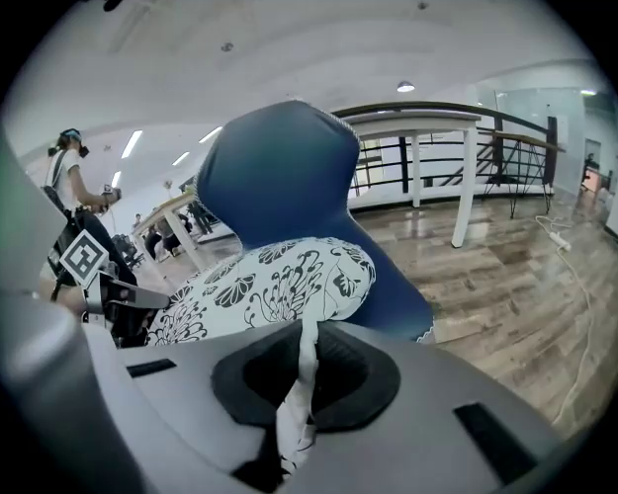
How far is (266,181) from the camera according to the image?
37.8 cm

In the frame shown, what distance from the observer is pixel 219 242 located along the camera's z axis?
79.87 inches

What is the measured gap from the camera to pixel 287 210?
42.1 centimetres

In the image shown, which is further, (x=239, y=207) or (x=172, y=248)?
(x=172, y=248)

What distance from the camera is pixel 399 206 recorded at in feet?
4.57

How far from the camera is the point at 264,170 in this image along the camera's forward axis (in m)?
0.37

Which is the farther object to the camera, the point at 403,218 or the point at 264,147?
the point at 403,218

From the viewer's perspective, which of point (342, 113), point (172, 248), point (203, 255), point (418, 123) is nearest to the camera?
point (418, 123)

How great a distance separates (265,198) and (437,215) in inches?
57.43

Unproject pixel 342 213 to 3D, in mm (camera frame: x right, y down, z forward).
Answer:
(104, -103, 451)

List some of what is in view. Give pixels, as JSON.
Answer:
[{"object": "cushion", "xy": [268, 286]}]

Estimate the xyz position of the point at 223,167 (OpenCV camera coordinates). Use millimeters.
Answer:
(-237, -221, 355)

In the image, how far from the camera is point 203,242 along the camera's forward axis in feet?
7.30

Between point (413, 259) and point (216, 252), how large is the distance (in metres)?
2.06

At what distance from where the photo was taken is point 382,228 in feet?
3.79

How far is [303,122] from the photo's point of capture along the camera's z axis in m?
0.34

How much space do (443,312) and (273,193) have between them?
825 mm

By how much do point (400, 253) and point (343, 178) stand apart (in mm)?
725
